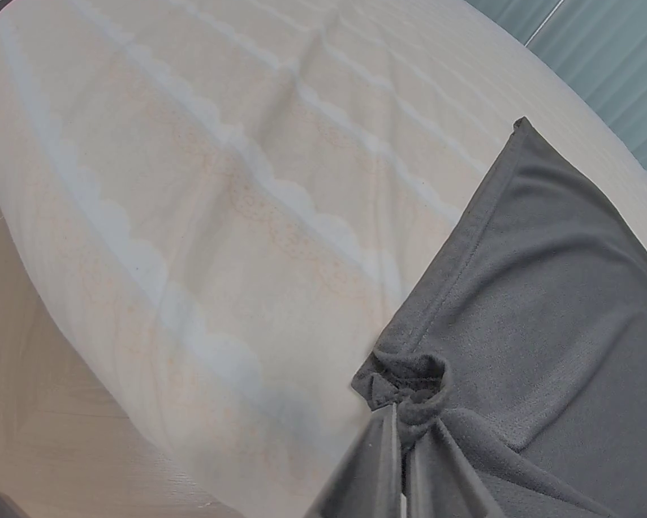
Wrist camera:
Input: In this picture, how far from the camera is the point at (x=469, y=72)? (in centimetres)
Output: 33.3 cm.
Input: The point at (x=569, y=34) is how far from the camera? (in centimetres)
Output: 85.7 cm.
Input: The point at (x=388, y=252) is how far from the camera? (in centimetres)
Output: 15.0 cm.
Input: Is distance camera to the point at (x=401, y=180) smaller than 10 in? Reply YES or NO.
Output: YES.
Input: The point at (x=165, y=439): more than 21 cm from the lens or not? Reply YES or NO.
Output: NO.
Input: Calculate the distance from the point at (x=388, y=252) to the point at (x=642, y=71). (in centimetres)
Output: 175.7 cm.
